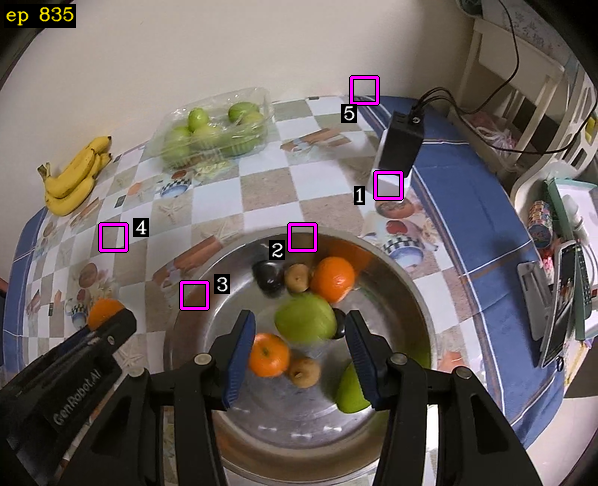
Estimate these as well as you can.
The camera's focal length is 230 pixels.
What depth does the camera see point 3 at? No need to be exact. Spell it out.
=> Eight inches.
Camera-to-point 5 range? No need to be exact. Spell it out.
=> Fifteen inches.
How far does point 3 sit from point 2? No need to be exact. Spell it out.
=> Five inches.
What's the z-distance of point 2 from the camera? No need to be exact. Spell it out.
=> Eight inches.
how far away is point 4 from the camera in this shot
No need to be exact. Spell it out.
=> Ten inches.
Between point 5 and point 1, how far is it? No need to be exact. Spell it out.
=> Twelve inches.
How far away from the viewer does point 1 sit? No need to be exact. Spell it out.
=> Ten inches.
